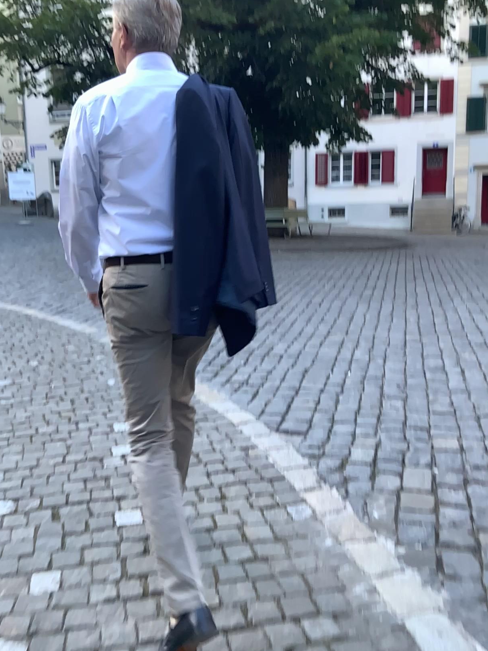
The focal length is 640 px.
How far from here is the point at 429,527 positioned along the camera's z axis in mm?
2515

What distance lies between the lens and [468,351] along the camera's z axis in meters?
4.83

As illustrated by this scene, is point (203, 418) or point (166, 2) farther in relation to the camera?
point (203, 418)

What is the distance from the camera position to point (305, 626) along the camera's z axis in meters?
1.94

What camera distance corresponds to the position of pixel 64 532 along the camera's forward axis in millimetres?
2440

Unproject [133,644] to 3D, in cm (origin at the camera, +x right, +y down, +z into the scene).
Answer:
(-31, 89, 185)

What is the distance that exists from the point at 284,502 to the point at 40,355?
2942 mm

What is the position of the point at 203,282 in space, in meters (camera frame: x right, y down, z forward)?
(-0.11, -0.12, 1.76)

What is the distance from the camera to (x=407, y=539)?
244 cm

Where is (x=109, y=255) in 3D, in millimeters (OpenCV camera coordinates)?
(-371, -193, 1779)

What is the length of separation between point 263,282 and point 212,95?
53cm

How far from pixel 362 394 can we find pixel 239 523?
1714 millimetres

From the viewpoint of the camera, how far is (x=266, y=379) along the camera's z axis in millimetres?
4416

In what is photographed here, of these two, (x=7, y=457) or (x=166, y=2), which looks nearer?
(x=166, y=2)

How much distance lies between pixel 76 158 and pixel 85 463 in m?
1.72

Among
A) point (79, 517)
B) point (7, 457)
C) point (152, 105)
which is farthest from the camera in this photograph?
point (7, 457)

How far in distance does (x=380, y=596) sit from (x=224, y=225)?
4.25 feet

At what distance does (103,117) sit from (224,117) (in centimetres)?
32

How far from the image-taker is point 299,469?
9.87 feet

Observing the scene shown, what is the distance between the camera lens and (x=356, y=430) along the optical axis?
11.3 feet

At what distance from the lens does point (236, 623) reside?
195cm

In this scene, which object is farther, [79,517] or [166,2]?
[79,517]

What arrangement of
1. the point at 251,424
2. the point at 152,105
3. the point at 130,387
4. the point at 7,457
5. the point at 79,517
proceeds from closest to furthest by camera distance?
the point at 152,105 → the point at 130,387 → the point at 79,517 → the point at 7,457 → the point at 251,424
